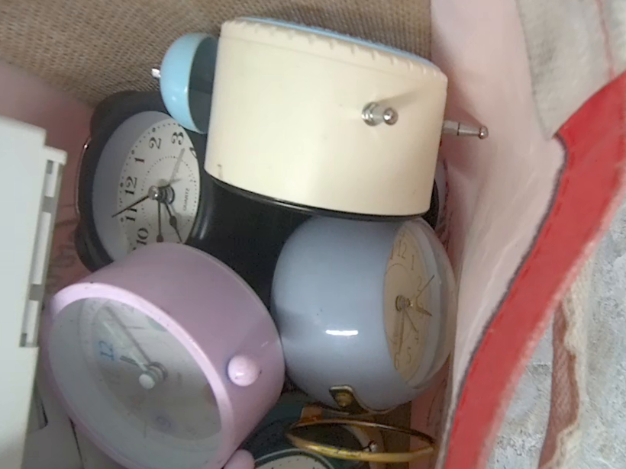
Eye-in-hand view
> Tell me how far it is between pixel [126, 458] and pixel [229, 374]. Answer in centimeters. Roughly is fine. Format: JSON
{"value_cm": 7}
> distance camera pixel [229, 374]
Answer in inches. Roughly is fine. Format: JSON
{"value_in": 8}
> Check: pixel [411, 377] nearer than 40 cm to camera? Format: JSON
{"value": true}
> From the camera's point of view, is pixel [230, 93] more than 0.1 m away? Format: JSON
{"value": true}
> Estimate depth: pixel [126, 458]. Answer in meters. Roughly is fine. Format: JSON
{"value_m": 0.23}
